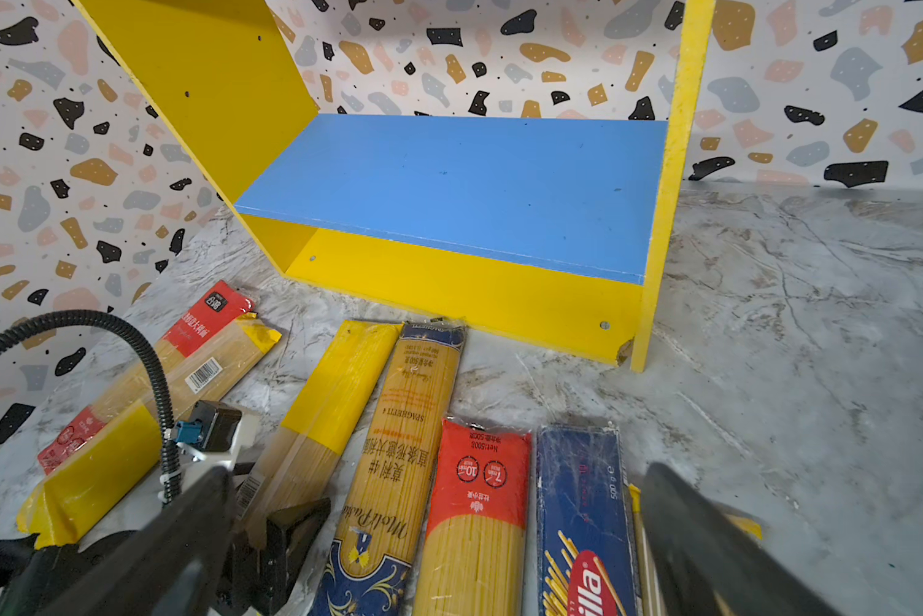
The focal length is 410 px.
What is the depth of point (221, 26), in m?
0.49
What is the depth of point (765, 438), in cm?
35.4
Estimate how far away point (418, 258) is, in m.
0.58
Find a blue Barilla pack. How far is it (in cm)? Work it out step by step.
Pixel: (585, 531)
Endpoints: (537, 525), (628, 523)
Apparent span = √((628 - 537)² + (525 - 523)²) = 91 px
Physical span ≈ 6.8 cm
Distance = focal length · physical span / apparent span = 410 · 6.8 / 91 = 30.6 cm
